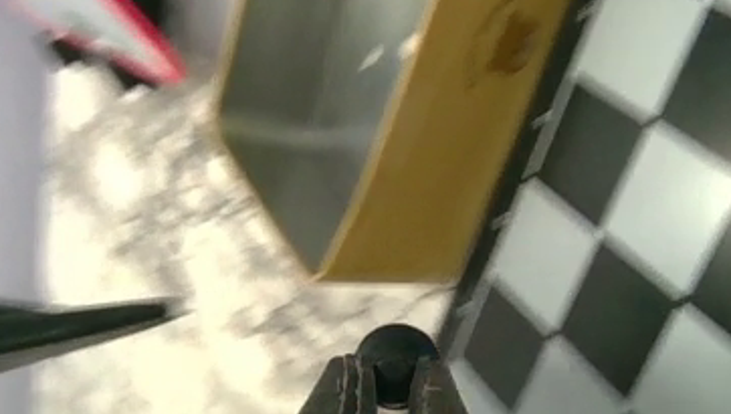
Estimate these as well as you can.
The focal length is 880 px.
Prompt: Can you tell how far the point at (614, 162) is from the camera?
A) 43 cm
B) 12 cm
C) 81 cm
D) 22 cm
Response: D) 22 cm

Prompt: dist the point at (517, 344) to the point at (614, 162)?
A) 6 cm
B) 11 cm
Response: A) 6 cm

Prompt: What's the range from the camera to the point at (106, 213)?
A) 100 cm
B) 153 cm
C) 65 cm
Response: C) 65 cm

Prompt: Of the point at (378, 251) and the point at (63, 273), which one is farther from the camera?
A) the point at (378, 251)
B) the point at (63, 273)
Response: B) the point at (63, 273)

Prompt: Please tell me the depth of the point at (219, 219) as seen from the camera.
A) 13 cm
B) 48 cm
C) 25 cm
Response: B) 48 cm

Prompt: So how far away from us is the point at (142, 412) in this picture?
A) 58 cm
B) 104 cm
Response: A) 58 cm

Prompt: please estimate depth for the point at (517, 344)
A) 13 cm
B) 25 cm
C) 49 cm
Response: B) 25 cm

